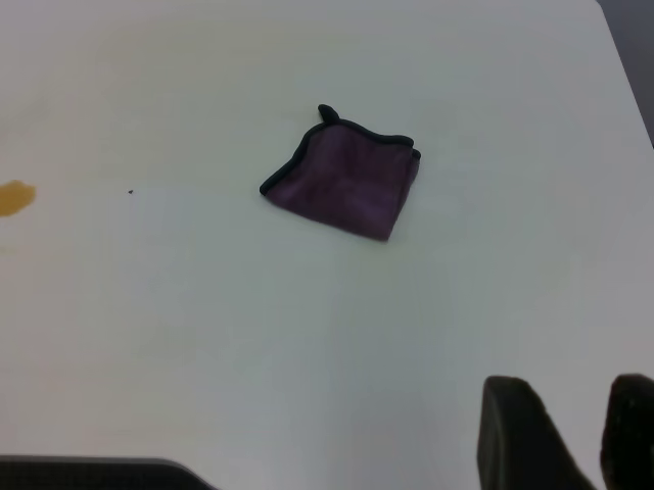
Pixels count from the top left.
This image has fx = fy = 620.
- Is the camera more than 30 centimeters away from the spot at pixel (x=327, y=274)?
- yes
- Say the depth of the spot at pixel (x=310, y=349). In cm, please. Tell me briefly.
- Close to 50.6 centimeters.
- Depth reading at the spot at pixel (x=67, y=232), in cm? Answer in a sentence.
- I'd estimate 55.8 centimeters.
- distance camera the spot at pixel (x=381, y=67)
In cm, please. Tell me briefly.
- 68.9 centimeters or so.
